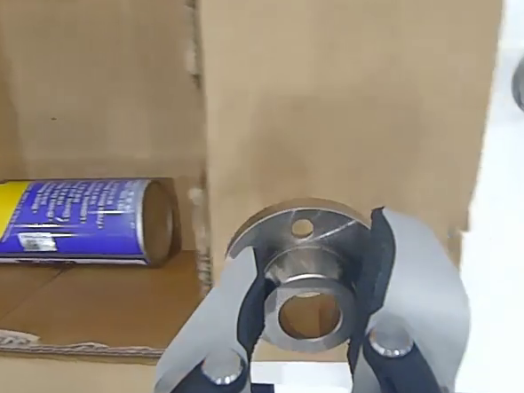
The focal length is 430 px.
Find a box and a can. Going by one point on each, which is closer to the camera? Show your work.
Box: at (248, 17), depth ≈ 16.5 cm
Can: at (62, 218), depth ≈ 30.2 cm
Depths: 16.5 < 30.2
Answer: box
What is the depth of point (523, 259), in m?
0.355
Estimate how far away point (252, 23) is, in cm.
16.6
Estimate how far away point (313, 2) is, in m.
0.162
